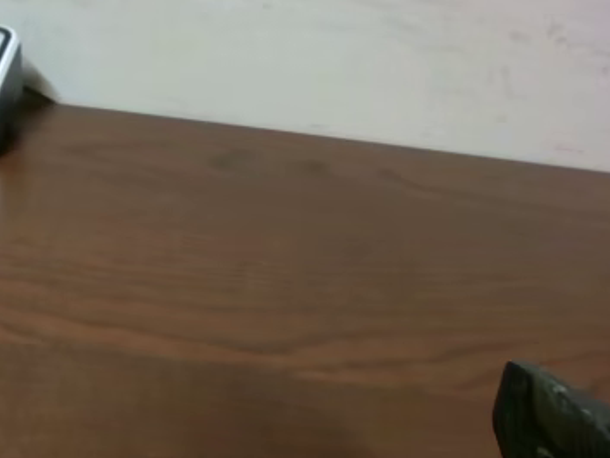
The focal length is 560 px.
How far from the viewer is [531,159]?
65.7 cm

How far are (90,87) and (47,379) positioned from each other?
37.1 cm

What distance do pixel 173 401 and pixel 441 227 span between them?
0.973 feet

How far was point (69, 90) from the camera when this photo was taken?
55.5 cm

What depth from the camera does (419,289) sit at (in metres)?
0.420

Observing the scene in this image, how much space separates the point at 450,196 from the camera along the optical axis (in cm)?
56.0

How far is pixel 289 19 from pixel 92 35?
196 mm

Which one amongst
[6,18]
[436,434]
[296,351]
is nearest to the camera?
[436,434]

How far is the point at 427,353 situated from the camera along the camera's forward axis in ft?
1.199

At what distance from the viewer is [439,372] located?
35.3 cm

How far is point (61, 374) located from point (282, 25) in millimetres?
394

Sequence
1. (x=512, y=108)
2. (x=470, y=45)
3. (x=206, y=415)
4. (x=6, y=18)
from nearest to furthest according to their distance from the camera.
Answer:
(x=206, y=415)
(x=6, y=18)
(x=470, y=45)
(x=512, y=108)

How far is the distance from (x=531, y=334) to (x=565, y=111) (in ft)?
1.040

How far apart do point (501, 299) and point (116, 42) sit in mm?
415

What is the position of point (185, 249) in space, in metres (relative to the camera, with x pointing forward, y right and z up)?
(0.399, -0.087, -0.015)

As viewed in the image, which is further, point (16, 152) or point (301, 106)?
point (301, 106)

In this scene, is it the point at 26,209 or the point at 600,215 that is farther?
the point at 600,215

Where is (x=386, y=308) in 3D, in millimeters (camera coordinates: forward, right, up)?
(392, 52, -53)

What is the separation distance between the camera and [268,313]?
1.187ft

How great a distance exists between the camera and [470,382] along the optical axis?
351 mm

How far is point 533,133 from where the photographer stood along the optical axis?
0.639m

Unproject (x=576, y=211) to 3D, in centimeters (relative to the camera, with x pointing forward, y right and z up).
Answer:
(58.5, 25.2, 1.7)

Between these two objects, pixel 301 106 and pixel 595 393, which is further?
pixel 301 106
